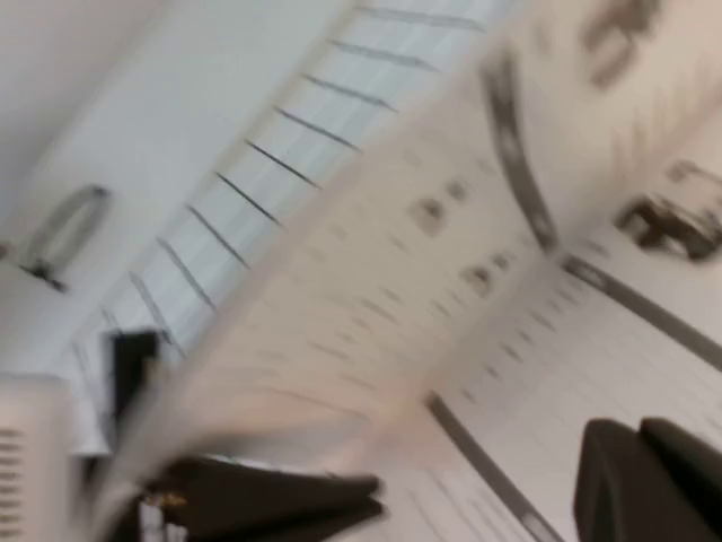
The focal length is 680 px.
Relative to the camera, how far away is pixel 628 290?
292mm

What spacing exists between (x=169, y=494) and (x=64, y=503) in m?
0.059

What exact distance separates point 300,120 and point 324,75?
0.050 m

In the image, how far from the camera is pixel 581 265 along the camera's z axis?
31.5 cm

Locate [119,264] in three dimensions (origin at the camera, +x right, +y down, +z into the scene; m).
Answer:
(-0.248, -0.022, 0.711)

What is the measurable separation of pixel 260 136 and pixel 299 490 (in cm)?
47.1

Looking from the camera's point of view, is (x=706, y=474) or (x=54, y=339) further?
(x=54, y=339)

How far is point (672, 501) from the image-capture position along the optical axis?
8.9cm

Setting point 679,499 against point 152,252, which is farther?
point 152,252

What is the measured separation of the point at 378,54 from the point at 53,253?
0.525 metres

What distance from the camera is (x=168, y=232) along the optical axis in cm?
66.9

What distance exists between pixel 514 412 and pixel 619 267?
7.9 cm

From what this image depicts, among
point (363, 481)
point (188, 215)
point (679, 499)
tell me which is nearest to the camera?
point (679, 499)

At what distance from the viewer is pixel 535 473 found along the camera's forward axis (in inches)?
10.84

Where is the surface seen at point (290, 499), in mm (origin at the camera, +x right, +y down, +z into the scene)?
(-22, 70, 224)

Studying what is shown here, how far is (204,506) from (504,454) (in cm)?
13.4

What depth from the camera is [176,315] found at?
56.9cm

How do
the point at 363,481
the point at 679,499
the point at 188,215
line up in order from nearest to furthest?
1. the point at 679,499
2. the point at 363,481
3. the point at 188,215

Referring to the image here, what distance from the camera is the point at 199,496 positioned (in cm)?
21.1

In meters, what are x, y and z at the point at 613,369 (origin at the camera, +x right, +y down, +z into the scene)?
(0.103, 0.034, 0.278)

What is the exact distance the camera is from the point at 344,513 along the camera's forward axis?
233mm

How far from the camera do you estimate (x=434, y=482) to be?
0.993ft
